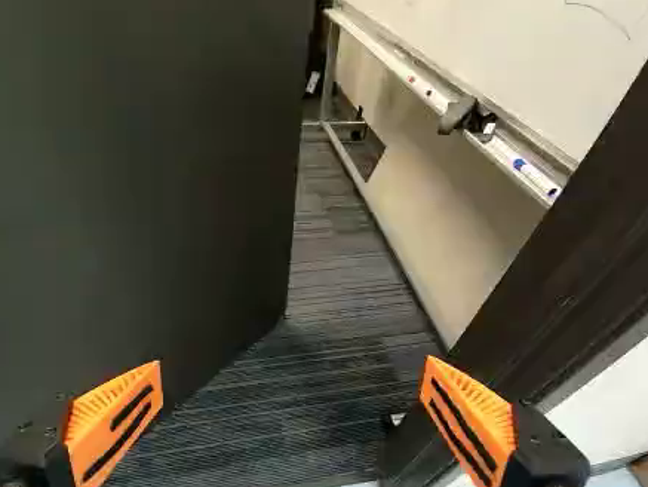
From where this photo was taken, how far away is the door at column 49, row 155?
approx. 0.43 meters
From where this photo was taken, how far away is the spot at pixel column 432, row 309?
approx. 1.29 meters
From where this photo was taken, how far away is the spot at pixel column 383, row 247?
approx. 1.56 meters
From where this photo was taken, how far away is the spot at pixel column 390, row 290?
approx. 1.38 meters
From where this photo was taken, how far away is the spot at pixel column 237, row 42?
approx. 0.60 meters
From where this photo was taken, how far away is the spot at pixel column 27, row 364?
approx. 0.51 meters
